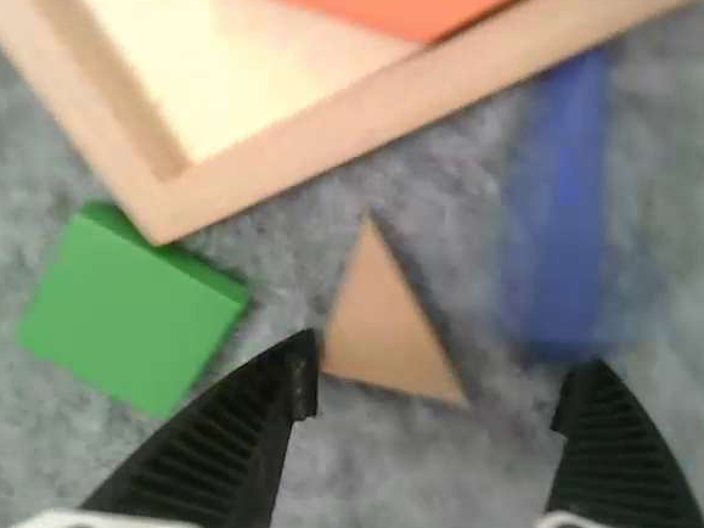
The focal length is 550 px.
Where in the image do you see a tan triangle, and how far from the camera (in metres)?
(384, 326), 0.118 metres

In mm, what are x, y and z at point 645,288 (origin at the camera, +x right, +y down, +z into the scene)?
(62, 5, 119)

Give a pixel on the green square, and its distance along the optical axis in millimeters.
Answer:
(127, 310), 114 millimeters

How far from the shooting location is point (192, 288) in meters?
0.11

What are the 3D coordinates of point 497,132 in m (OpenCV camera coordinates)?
(0.028, -0.025, 0.106)

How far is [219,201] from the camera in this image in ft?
0.34

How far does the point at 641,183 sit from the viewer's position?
108mm

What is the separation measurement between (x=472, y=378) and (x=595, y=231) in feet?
0.14

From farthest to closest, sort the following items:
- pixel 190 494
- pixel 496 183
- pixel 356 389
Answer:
pixel 356 389, pixel 496 183, pixel 190 494

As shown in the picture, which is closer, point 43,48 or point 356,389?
point 43,48

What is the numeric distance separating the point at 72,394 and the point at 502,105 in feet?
0.39

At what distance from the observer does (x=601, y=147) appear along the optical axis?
0.340 feet

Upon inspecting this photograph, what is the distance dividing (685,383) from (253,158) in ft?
0.36

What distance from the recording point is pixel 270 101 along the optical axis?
0.336 feet

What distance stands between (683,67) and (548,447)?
0.299 feet

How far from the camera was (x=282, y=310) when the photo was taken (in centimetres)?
12.1

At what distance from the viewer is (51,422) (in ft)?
0.46

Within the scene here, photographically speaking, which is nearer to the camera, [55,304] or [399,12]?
[399,12]

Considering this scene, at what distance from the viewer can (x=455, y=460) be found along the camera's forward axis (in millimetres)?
142
